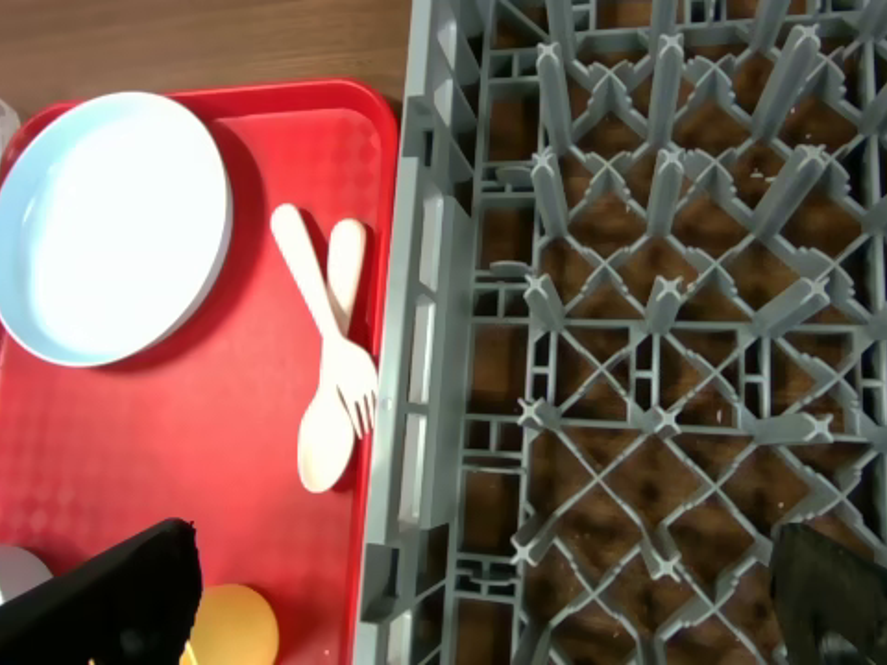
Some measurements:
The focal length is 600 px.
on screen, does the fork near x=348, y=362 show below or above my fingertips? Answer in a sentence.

In the picture, the fork near x=348, y=362 is above the fingertips.

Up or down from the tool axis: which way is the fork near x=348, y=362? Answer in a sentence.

For pointing at the fork near x=348, y=362, the required vertical shift in gripper coordinates is down.

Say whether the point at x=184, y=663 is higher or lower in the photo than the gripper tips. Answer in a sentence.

In the photo, the point at x=184, y=663 appears lower than the gripper tips.

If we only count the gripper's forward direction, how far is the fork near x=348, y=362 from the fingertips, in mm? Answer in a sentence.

The forward offset of the fork near x=348, y=362 from the gripper's fingertips along the tool axis is 224 millimetres.

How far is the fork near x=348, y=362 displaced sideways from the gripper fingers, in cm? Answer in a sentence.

To be in line with the fork near x=348, y=362, the fingertips should slide 7.7 centimetres to the left.

